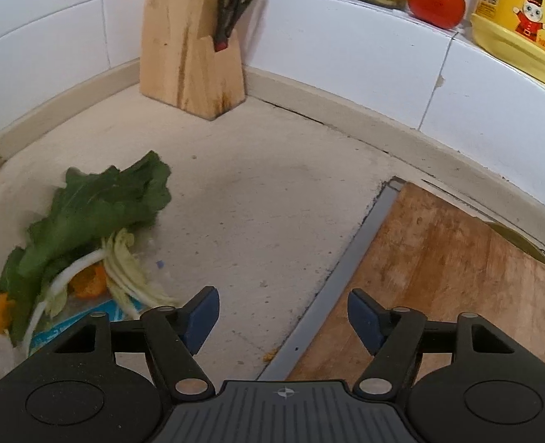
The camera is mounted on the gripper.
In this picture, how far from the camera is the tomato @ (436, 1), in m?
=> About 0.237 metres
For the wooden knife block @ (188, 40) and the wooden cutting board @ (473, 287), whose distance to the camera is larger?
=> The wooden knife block
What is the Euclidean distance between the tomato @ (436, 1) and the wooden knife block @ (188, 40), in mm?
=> About 283 millimetres
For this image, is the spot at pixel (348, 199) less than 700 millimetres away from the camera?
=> Yes
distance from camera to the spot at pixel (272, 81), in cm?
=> About 39.4 centimetres
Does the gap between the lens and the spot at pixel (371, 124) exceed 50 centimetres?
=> No
